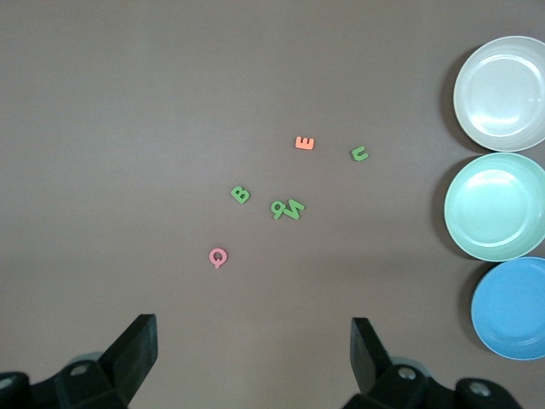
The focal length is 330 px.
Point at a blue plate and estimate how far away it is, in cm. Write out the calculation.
Position in the image: (507, 306)
Edges: (508, 262), (508, 357)
Apparent size = 357 - 262 = 95 px
True size: about 18.0 cm
Depth = focal length * true size / apparent size = 330 * 18.0 / 95 = 62.5 cm
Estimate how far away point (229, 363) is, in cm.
65.6
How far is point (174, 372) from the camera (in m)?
0.662
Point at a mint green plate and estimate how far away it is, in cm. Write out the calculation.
Position in the image: (495, 202)
Edges: (494, 153), (494, 261)
Apparent size = 261 - 153 = 108 px
True size: about 19.5 cm
Depth = focal length * true size / apparent size = 330 * 19.5 / 108 = 59.6 cm
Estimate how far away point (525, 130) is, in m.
0.593
